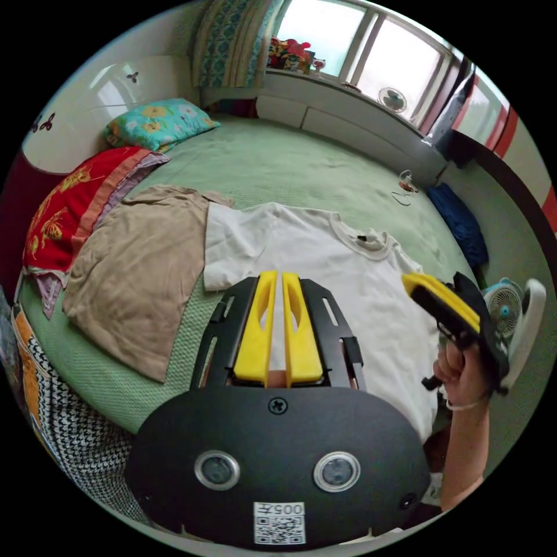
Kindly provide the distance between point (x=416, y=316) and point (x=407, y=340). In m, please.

roughly 0.080m

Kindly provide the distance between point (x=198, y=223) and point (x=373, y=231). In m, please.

roughly 0.442m

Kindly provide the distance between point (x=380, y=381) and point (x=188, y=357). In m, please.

roughly 0.361m

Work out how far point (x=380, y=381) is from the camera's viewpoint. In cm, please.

25.5cm or so.

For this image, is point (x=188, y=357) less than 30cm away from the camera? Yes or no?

Yes.

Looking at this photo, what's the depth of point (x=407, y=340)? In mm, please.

300mm from the camera.

